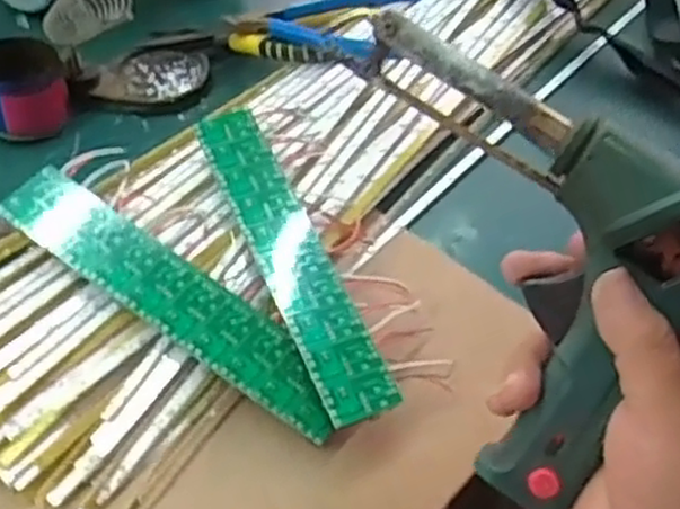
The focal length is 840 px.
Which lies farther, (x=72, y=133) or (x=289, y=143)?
(x=72, y=133)

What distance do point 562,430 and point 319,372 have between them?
4.96 inches

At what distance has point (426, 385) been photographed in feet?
1.360

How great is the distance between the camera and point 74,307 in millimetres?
428

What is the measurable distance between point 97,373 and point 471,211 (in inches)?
9.04

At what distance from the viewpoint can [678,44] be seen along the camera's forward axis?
569mm

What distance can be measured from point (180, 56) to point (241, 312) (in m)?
0.238

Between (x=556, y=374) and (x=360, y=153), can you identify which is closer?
(x=556, y=374)

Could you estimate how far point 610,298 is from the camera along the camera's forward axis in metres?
0.292

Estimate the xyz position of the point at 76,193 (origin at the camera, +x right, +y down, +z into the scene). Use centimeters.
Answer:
(-13.7, -3.2, 44.3)

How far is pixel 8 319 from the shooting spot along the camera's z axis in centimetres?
42.1

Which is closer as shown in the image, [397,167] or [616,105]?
[397,167]

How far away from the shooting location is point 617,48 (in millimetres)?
568

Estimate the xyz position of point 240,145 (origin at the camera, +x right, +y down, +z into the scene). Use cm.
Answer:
(-5.6, -6.2, 47.8)

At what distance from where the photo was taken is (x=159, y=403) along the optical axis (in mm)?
413

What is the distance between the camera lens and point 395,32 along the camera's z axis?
1.036 ft

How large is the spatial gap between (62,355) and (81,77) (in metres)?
0.219

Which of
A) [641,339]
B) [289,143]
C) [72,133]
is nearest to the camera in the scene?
[641,339]

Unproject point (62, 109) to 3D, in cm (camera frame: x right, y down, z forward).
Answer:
(-17.6, -9.2, 54.1)

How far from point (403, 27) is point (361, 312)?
0.162 m

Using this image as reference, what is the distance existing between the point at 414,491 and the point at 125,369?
152 mm

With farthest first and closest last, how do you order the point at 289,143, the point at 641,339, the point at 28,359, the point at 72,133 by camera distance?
the point at 72,133, the point at 289,143, the point at 28,359, the point at 641,339

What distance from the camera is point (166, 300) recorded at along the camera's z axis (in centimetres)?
42.3
